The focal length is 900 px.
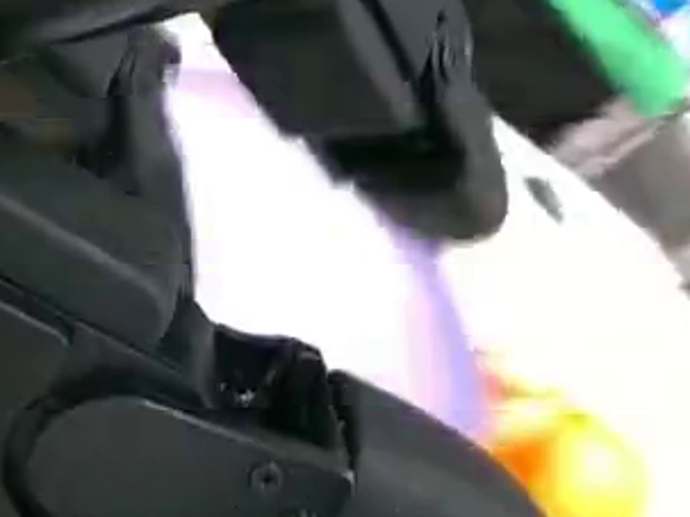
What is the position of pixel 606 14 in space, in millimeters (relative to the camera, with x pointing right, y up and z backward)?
(280, 262, -947)

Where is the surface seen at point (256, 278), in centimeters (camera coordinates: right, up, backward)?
(-3.6, -0.8, -37.0)

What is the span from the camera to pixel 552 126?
3.381 ft

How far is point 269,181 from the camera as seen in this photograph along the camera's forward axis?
0.418 meters

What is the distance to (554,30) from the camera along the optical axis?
0.941 meters

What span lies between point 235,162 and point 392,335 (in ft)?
0.351

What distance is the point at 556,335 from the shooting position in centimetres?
58.2

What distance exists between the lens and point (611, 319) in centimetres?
68.3

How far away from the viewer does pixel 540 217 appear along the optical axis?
0.684 metres

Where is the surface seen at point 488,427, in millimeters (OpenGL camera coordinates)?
(62, -72, -392)

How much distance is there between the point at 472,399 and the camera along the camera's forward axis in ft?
1.297

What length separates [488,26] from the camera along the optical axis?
3.076 feet

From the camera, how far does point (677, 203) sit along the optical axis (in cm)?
142.0

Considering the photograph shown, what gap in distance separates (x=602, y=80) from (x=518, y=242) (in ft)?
1.420
